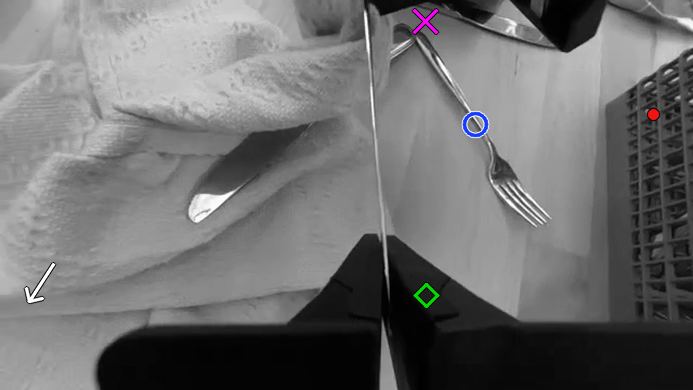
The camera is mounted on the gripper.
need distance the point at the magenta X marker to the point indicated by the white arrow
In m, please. 0.310
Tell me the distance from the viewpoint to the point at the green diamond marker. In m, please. 0.067
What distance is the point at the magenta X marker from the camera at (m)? 0.289
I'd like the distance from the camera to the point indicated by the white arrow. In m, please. 0.156
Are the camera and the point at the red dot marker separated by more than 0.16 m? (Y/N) Y
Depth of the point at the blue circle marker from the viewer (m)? 0.264
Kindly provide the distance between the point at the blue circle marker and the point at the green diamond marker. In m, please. 0.225
